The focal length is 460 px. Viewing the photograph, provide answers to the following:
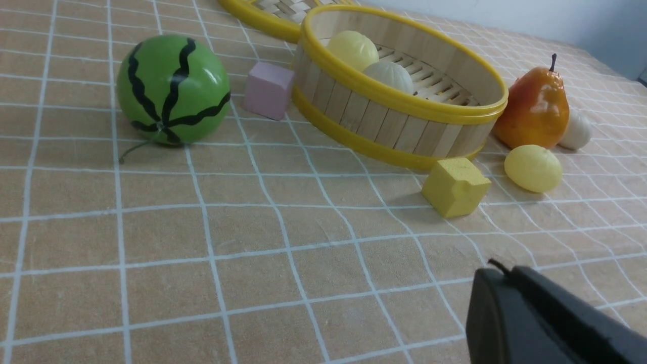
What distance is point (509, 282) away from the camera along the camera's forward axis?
106 millimetres

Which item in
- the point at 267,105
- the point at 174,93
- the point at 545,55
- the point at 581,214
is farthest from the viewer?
the point at 545,55

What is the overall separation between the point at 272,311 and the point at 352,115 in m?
0.202

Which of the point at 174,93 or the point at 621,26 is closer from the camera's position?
the point at 174,93

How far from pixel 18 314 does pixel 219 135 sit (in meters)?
0.191

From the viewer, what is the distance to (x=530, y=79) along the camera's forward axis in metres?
0.480

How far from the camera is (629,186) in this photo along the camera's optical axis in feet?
1.726

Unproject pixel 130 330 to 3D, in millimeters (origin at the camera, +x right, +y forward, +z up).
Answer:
(-93, 219, -68)

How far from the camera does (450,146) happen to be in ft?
1.346

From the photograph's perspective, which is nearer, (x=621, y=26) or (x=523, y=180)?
(x=523, y=180)

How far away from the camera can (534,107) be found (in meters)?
0.468

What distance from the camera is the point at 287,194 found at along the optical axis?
33.0cm

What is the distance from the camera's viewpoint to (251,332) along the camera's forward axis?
0.779 ft

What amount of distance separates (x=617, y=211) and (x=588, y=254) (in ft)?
0.361

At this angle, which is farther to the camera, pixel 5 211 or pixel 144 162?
pixel 144 162

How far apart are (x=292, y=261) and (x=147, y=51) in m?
0.159

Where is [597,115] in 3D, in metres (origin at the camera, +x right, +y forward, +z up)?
(0.411, 0.694, 0.109)

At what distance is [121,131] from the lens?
32.8 cm

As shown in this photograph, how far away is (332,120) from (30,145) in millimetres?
228

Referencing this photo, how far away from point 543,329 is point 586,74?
37.07 inches

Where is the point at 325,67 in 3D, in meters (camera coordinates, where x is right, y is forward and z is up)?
(-0.001, 0.390, 0.102)

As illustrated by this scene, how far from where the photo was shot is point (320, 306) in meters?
0.263

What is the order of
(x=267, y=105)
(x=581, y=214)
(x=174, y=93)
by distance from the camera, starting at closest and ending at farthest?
(x=174, y=93) → (x=267, y=105) → (x=581, y=214)
